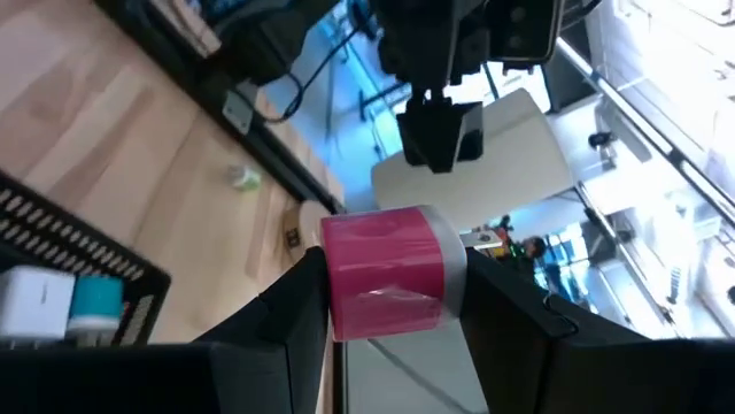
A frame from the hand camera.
Input: If I nudge the white charger block at (37, 288) horizontally to decrease its separation from the gripper, does it move left or right?
Output: Right.
Input: If this photo were rotated 180 degrees, would the white charger block at (37, 288) end up right of centre?
Output: Yes.
